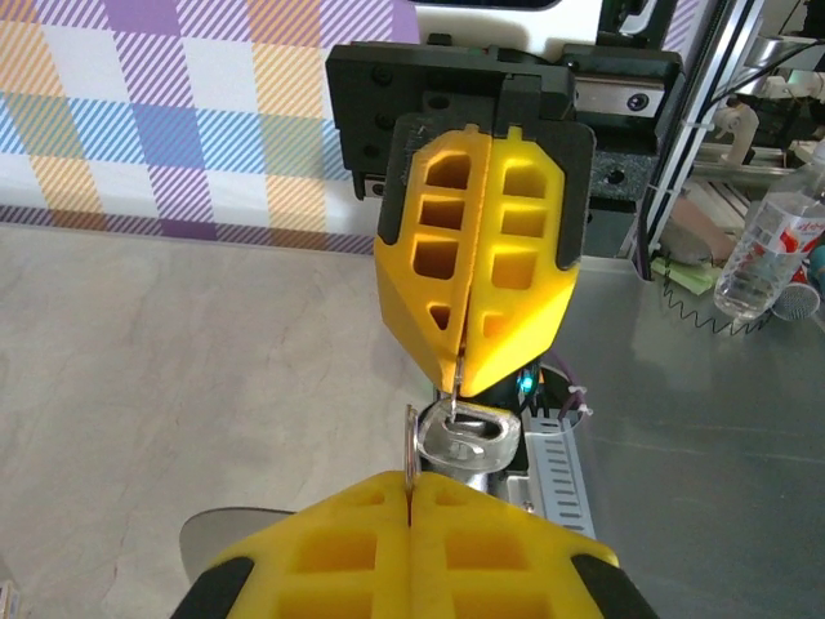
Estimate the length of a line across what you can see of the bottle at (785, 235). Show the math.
Actual span ≈ 7.4 cm
Opposite edges: (755, 213), (808, 251)
Span in the image = √((808 - 755)² + (251 - 213)²) = 65 px
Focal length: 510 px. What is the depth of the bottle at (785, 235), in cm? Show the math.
Distance = focal length × actual span / span in the image = 510 × 7.4 / 65 = 58.1 cm
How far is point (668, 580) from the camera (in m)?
0.40
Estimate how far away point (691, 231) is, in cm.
77.8
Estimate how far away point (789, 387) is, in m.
0.58
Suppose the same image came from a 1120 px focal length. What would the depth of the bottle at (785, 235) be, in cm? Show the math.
Distance = focal length × actual span / span in the image = 1120 × 7.4 / 65 = 127.5 cm
